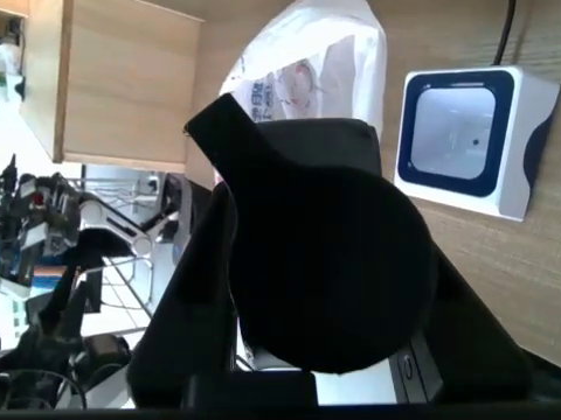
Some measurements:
In this picture, how far from the camera is the point at (x=457, y=98) (m)?
0.294 metres.
Okay, the point at (x=477, y=190) versus the point at (x=168, y=223): which one's closer to the camera?
The point at (x=477, y=190).
Which is the closer of the two, the point at (x=346, y=95) or the point at (x=417, y=152)?
The point at (x=417, y=152).
If I'm looking through this camera, how far away is the point at (x=501, y=30) (m)?
0.331 metres.
